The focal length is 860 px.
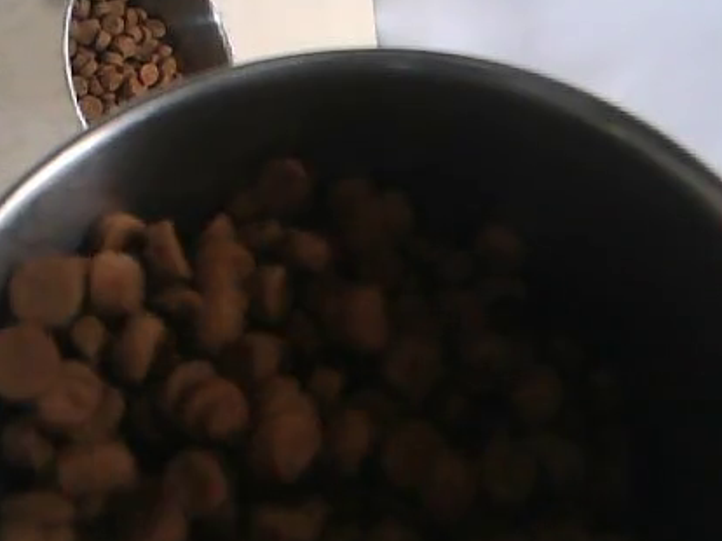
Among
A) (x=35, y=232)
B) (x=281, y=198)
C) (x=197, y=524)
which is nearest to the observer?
(x=197, y=524)

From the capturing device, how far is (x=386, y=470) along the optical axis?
0.293ft

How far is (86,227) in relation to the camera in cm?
10.8

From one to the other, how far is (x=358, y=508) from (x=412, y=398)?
1.3 centimetres

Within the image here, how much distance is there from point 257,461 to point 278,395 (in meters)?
0.02

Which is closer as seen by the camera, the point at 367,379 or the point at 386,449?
the point at 386,449

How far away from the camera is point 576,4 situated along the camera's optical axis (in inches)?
20.89

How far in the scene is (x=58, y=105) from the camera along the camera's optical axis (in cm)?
26.0

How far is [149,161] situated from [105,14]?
0.705 feet

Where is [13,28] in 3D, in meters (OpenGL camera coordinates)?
(-0.112, 0.077, -0.269)

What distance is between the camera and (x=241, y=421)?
0.10 m

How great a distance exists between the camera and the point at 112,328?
10.9 centimetres

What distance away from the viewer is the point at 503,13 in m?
0.56

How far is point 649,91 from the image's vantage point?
51.8cm

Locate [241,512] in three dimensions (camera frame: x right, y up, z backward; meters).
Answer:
(-0.010, -0.020, -0.074)

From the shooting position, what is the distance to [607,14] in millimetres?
522

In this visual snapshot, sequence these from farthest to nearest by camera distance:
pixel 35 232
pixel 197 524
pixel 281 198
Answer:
pixel 281 198 > pixel 35 232 > pixel 197 524

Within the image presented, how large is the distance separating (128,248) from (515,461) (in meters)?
0.06

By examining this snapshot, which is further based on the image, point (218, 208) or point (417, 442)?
point (218, 208)

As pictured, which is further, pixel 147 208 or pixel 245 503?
pixel 147 208

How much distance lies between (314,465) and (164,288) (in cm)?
4.0

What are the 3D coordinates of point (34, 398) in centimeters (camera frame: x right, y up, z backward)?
(-3.7, -1.4, -9.8)

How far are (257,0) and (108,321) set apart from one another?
0.41 meters
